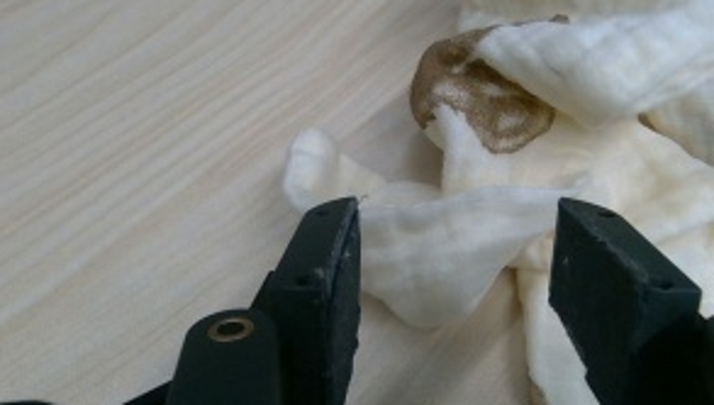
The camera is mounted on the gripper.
Who's closer to the camera, the spot at [93, 364] or the spot at [488, 203]?
the spot at [488, 203]
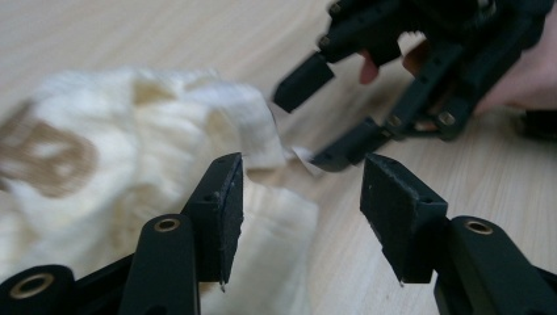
Who's closer to the camera, the spot at [294, 116] or the spot at [494, 29]?
the spot at [494, 29]
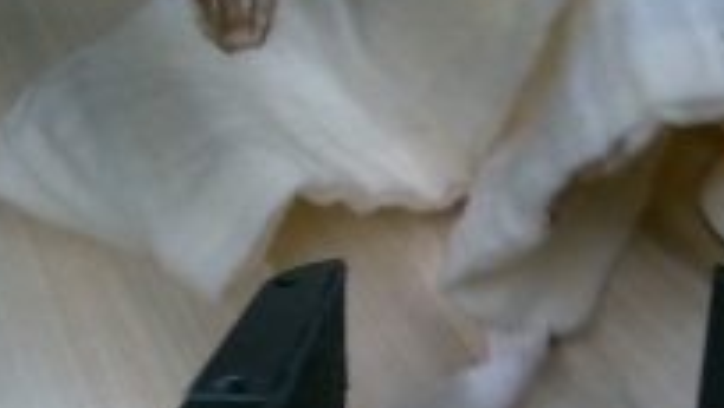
Who's closer to the camera, the spot at [23, 360] or the cloth at [498, 33]?
the cloth at [498, 33]
